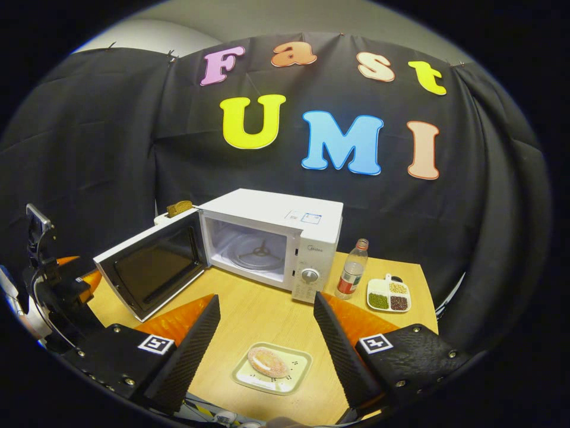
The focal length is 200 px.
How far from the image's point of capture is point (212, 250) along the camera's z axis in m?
0.590

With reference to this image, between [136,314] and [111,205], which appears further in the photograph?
[111,205]

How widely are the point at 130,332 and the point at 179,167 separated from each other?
3.404 ft

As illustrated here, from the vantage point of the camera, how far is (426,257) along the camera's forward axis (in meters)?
0.750

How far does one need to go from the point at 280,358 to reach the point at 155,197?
105.9 centimetres

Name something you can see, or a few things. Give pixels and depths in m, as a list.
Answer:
- food [268, 361]: 0.284 m
- table [254, 312]: 0.448 m

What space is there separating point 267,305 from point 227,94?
1.062 m

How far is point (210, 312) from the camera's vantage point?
4.32 inches

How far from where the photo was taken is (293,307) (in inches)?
18.76

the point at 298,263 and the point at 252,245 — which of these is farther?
the point at 252,245

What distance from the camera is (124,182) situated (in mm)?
787

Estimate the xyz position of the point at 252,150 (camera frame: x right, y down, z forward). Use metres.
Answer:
(-0.150, -0.346, 0.862)

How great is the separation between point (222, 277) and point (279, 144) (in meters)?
0.675

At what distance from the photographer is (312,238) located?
411mm

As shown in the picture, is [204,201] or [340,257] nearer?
[340,257]

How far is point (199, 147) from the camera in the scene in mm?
864

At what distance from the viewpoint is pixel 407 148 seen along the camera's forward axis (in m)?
0.673

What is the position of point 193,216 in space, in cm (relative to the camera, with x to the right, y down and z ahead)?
(-26.6, 0.8, 51.4)
